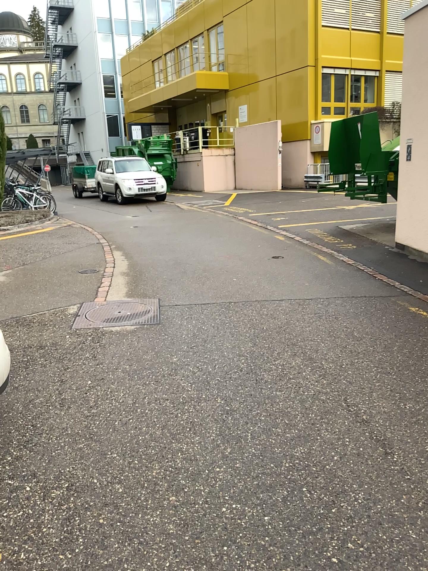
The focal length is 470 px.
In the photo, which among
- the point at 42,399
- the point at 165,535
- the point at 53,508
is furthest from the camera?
the point at 42,399

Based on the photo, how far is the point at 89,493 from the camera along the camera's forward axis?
2.28 m

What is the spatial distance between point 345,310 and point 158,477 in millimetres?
2988

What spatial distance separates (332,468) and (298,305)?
8.45 ft

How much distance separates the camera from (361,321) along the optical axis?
453 centimetres

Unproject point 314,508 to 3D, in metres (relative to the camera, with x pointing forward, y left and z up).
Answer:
(2.15, -0.46, -1.04)

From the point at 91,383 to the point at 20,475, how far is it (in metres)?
0.99

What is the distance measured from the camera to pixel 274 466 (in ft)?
8.02

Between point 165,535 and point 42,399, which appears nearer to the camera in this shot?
point 165,535

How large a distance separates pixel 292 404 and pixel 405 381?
895 millimetres

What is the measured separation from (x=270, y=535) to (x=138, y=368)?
183cm

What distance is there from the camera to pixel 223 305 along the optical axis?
4.90 m

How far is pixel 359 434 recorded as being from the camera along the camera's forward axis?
270 cm

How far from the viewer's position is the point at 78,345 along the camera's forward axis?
4027mm

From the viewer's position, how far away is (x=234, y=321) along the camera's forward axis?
449 centimetres

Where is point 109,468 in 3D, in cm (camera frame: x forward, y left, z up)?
(245, 54, -98)

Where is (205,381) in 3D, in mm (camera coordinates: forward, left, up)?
(3375, 57, -728)

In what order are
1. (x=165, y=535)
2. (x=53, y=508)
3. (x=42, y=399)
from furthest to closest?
(x=42, y=399), (x=53, y=508), (x=165, y=535)

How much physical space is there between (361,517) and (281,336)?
2115 millimetres

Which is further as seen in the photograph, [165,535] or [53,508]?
[53,508]

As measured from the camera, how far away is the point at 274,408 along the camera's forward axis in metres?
3.01

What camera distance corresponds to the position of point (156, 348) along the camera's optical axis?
3.95 m
